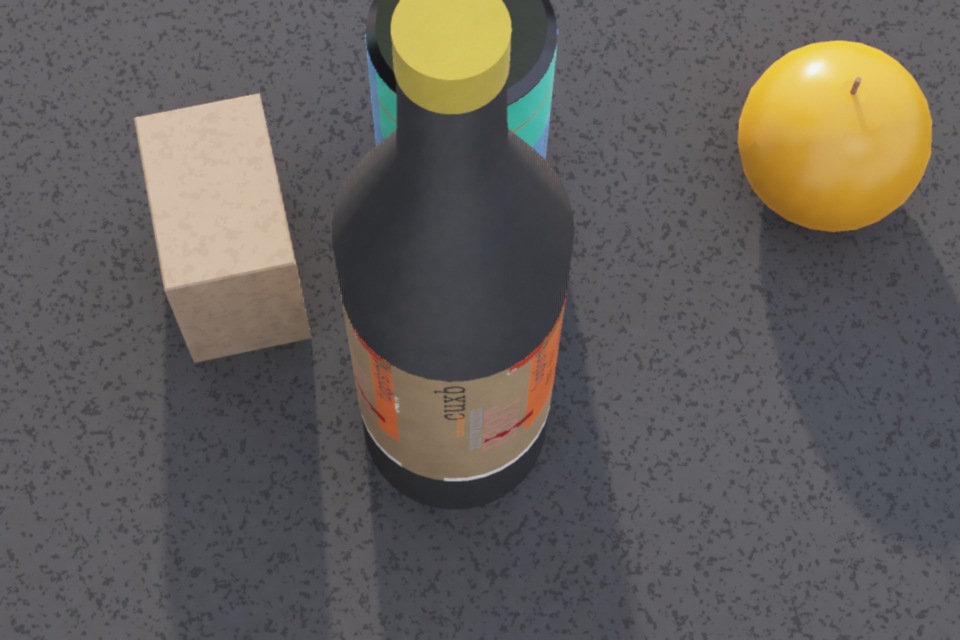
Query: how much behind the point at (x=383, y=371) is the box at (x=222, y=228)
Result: Approximately 0.087 metres
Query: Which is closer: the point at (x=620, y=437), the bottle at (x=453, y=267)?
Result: The bottle at (x=453, y=267)
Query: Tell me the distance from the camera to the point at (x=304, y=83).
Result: Approximately 0.754 metres
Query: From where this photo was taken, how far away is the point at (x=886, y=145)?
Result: Approximately 0.668 metres
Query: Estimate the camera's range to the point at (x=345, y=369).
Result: Approximately 0.701 metres
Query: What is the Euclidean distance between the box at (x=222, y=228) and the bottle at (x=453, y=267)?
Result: Approximately 0.181 metres
